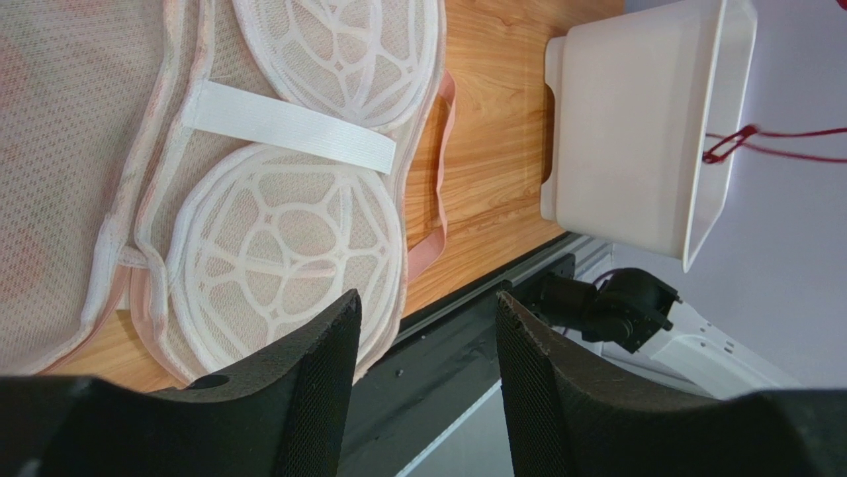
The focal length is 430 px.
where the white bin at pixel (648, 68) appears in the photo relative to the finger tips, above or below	Above.
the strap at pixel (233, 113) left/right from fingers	Left: 9 cm.
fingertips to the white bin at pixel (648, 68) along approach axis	31 cm.
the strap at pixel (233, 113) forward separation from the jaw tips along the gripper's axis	10 cm.
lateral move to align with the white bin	Right: 21 cm.
